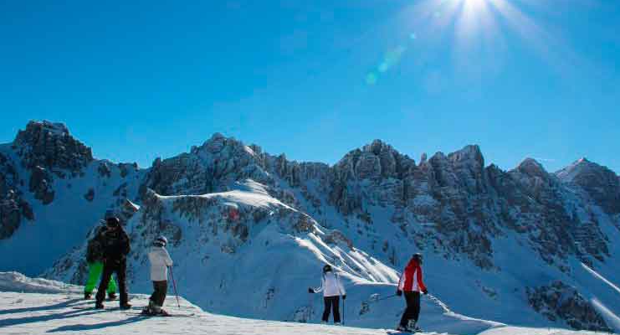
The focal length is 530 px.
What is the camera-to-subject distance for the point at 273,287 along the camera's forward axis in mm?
48676

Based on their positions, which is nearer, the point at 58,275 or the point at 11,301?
the point at 11,301

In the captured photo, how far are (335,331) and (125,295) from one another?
6.09 metres

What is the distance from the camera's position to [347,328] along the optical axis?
566 inches

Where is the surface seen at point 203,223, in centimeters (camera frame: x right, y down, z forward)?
(-1269, 667, 6319)

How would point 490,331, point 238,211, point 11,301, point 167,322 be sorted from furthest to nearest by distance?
point 238,211, point 490,331, point 11,301, point 167,322

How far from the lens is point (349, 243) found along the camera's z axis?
225ft

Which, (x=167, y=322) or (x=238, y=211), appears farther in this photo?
(x=238, y=211)

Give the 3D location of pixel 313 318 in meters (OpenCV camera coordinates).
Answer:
(0.24, 11.55, 40.74)

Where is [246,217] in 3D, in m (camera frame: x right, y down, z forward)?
(-7.55, 5.92, 62.84)

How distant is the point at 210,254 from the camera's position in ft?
192

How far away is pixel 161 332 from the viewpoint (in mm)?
11081

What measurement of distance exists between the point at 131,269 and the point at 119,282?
47466mm

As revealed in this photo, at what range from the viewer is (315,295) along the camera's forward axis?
4367cm

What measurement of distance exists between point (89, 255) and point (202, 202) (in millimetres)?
49278

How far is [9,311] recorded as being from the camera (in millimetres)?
13564

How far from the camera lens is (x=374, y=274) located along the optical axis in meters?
65.1

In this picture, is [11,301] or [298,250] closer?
[11,301]

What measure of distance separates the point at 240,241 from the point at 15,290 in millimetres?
40104

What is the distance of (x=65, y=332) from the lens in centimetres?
1072

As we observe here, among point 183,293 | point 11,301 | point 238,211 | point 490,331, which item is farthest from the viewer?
point 238,211

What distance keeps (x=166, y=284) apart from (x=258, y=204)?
51774 millimetres

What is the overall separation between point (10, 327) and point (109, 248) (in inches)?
154
